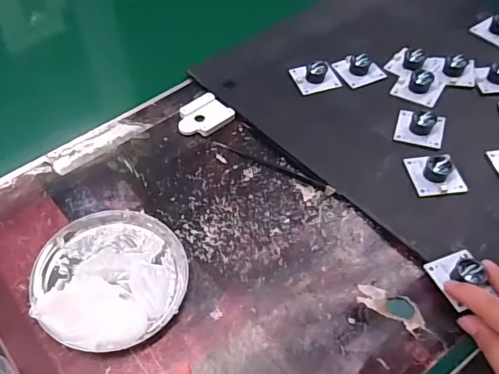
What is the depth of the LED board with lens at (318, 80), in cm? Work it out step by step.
Edges: (295, 86), (336, 75)
Actual size ≈ 4.5 cm
Apparent size = √((336 − 295)² + (86 − 75)²) = 42 px
Focal length ≈ 450 px
Distance = focal length × actual size / apparent size = 450 × 4.5 / 42 = 48.2 cm
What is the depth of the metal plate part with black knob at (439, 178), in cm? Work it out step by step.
Edges: (403, 160), (467, 191)
Actual size ≈ 6.3 cm
Apparent size = √((467 − 403)² + (191 − 160)²) = 71 px
Distance = focal length × actual size / apparent size = 450 × 6.3 / 71 = 39.9 cm
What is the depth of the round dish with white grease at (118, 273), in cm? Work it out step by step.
Edges: (29, 281), (188, 281)
Actual size ≈ 13.2 cm
Apparent size = 188 − 29 = 159 px
Distance = focal length × actual size / apparent size = 450 × 13.2 / 159 = 37.4 cm
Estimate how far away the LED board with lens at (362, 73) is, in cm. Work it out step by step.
Edges: (331, 64), (387, 75)
Actual size ≈ 6.1 cm
Apparent size = √((387 − 331)² + (75 − 64)²) = 57 px
Distance = focal length × actual size / apparent size = 450 × 6.1 / 57 = 48.2 cm
